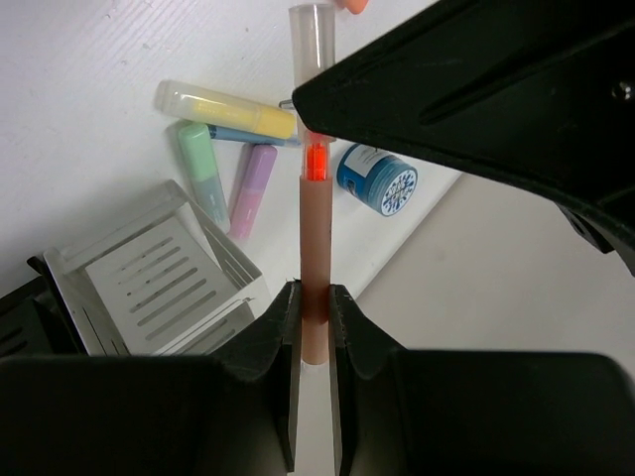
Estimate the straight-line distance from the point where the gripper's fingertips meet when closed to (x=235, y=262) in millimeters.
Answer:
121

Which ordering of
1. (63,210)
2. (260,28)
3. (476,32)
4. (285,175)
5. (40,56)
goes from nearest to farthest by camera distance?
(476,32) < (40,56) < (63,210) < (260,28) < (285,175)

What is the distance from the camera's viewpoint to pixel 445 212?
2.325 ft

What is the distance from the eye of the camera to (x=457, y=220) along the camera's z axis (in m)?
0.694

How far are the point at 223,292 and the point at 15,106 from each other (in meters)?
0.160

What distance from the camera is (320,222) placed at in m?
0.130

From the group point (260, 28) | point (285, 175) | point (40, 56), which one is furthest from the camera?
point (285, 175)

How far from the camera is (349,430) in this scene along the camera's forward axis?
5.5 centimetres

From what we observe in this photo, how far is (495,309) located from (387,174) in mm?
343

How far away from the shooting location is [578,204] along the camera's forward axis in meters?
0.098

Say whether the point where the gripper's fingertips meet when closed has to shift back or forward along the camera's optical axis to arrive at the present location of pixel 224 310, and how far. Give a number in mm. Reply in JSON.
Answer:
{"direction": "forward", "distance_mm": 91}

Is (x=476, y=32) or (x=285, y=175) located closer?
(x=476, y=32)

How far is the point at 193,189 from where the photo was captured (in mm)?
326

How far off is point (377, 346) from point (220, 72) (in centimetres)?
26.9

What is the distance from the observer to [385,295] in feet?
2.293

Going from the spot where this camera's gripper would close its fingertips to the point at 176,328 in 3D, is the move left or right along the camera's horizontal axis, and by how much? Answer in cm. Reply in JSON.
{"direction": "left", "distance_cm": 8.2}

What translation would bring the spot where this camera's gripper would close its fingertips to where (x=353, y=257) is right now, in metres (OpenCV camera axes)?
(0.062, 0.012, 0.465)

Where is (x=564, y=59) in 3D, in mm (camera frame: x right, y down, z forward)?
(57, -40, 88)

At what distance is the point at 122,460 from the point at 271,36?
1.069 ft

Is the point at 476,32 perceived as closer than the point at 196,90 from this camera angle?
Yes

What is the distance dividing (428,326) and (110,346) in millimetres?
519

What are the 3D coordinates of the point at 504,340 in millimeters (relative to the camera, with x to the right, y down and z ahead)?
(293, 161, 598)

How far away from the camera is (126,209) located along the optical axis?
0.996 ft

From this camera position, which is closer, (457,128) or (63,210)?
(457,128)

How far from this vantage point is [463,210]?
2.285ft

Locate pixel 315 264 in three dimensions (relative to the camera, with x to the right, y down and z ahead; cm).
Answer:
(0.0, 1.0, 13.6)

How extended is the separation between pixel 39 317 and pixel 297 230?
0.277 meters
